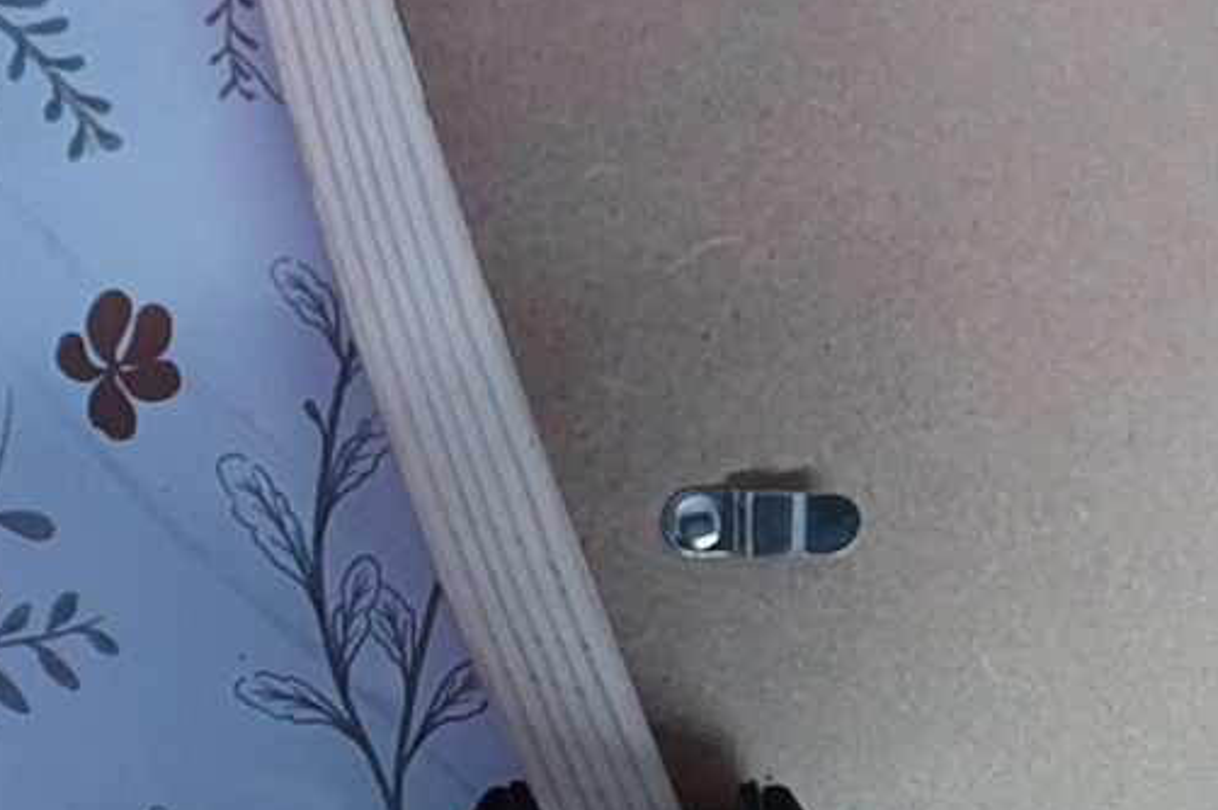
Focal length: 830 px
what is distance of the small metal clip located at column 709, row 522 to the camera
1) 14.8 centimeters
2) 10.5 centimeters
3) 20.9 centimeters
2
